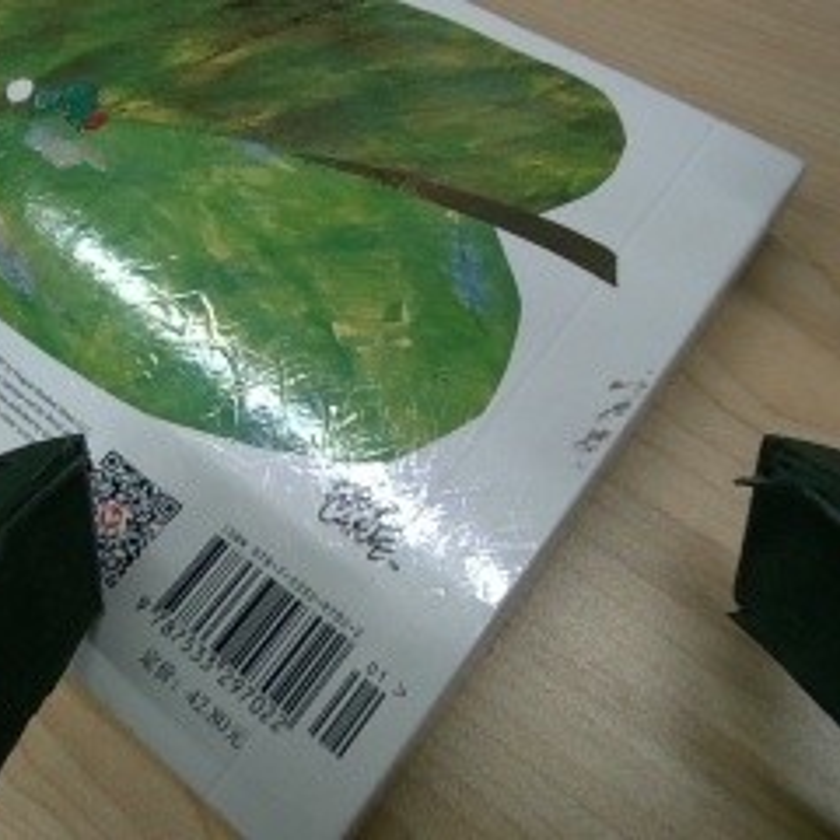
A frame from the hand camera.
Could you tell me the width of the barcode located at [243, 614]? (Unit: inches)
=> About 0.4 inches
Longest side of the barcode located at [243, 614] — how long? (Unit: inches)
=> About 0.8 inches
